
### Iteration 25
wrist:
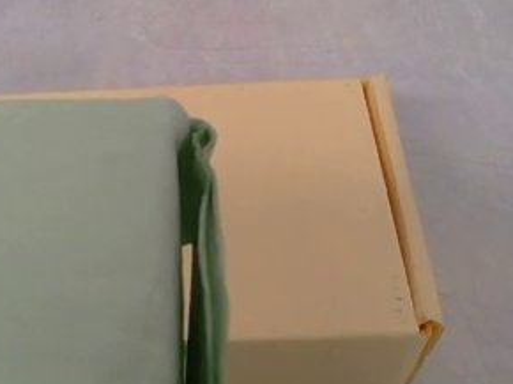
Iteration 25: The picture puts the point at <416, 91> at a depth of 30.9 centimetres.

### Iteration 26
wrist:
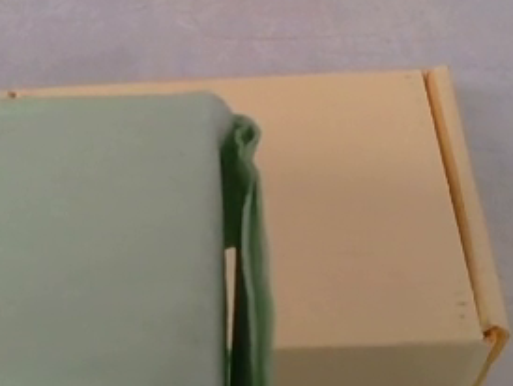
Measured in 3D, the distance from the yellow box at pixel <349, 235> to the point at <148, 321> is 15.1 centimetres.
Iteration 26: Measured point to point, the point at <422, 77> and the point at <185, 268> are 19.7 centimetres apart.
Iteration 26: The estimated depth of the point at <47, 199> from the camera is 6.9 centimetres.
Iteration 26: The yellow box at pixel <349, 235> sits 20.9 centimetres from the camera.
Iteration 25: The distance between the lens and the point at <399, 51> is 32.4 centimetres.
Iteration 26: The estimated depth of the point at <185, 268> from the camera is 6.5 centimetres.
